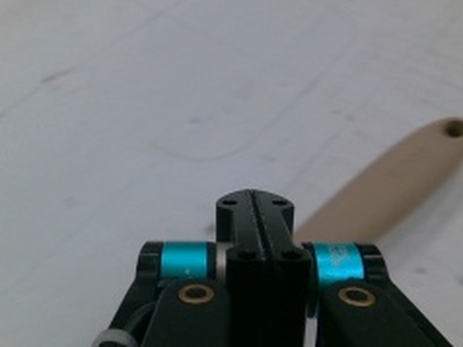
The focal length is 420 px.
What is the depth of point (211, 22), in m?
0.24
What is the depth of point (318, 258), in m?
0.08
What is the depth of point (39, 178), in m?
0.17
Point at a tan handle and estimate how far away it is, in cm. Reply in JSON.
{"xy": [390, 190], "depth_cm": 15.4}
